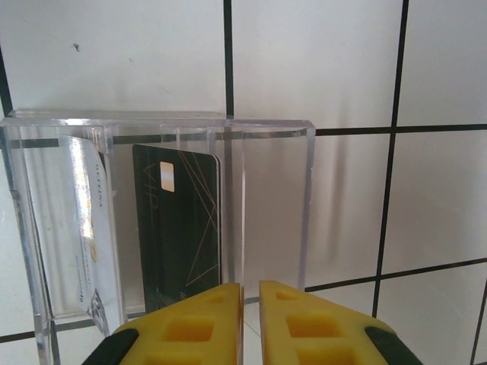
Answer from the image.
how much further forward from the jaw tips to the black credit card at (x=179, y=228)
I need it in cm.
2.6 centimetres
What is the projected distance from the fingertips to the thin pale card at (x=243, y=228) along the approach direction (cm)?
7.2 centimetres
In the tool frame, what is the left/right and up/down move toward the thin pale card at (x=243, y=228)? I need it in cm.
left 0.2 centimetres / down 2.4 centimetres
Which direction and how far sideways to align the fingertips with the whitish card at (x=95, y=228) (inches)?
left 2.3 inches
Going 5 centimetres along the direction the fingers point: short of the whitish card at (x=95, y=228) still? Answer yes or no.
no
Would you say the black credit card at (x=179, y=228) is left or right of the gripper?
left
